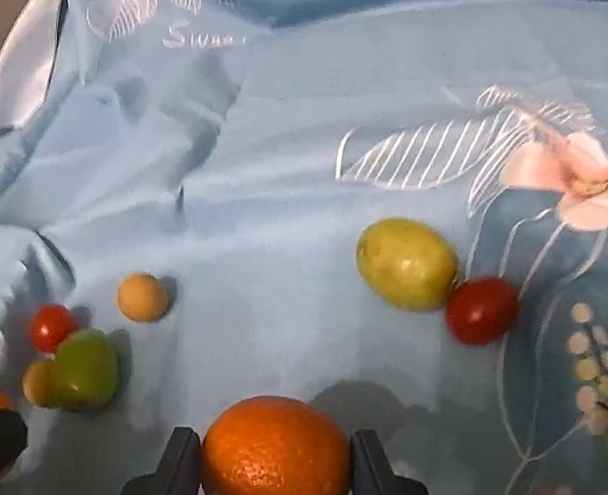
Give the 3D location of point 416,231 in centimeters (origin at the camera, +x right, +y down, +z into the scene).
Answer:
(4.4, -0.7, 17.2)

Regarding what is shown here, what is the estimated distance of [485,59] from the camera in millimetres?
291

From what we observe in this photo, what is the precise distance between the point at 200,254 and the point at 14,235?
13.6cm

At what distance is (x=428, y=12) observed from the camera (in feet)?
1.224

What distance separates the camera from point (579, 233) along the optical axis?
14.1cm

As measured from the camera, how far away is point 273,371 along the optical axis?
18.2 cm

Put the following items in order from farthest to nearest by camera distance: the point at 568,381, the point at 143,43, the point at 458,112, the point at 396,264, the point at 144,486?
1. the point at 143,43
2. the point at 458,112
3. the point at 396,264
4. the point at 568,381
5. the point at 144,486

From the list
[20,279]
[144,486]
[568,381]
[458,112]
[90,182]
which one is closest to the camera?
[144,486]

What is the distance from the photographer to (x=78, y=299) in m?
0.243

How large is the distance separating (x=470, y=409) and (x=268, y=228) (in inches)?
5.08

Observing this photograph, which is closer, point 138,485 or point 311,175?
point 138,485

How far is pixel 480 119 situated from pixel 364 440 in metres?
0.162

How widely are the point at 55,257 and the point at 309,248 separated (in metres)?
0.157

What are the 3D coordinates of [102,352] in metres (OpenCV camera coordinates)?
(-0.094, 0.046, 0.189)

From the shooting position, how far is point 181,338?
0.205 m

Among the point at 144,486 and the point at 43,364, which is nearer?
the point at 144,486

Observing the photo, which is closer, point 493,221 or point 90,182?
point 493,221

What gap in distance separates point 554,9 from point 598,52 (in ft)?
0.303

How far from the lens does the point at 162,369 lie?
0.197 metres

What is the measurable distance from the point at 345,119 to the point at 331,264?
0.108 metres

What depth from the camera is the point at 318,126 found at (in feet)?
0.886

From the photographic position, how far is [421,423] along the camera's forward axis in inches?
6.02

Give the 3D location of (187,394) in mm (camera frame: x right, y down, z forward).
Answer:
(-51, 64, 185)
